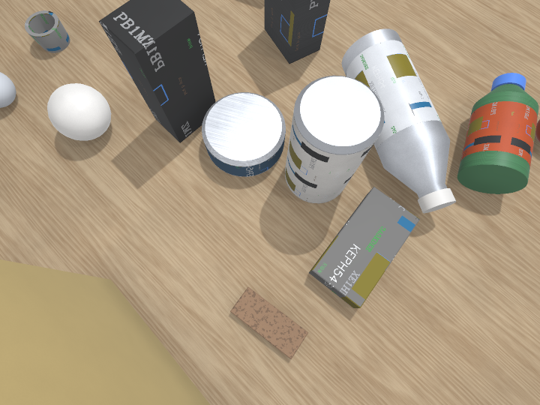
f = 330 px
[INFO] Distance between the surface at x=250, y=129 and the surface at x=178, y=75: 0.084 metres
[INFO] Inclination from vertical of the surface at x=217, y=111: 90°
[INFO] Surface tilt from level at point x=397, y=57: 8°
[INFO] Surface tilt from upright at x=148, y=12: 90°
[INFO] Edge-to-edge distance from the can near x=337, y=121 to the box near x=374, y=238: 0.022 metres
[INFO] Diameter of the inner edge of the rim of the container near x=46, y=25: 0.029 metres
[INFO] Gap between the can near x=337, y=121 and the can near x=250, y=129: 0.009 metres
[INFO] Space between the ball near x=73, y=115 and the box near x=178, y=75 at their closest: 0.040 metres
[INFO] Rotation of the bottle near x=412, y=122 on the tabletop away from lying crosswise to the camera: 75°
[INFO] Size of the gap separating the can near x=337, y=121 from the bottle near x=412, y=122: 0.029 metres
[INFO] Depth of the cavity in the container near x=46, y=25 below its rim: 0.023 metres
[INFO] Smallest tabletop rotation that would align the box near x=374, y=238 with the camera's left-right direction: 52°
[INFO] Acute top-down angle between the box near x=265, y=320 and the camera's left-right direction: 36°
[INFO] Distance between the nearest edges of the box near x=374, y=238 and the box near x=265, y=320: 0.044 metres
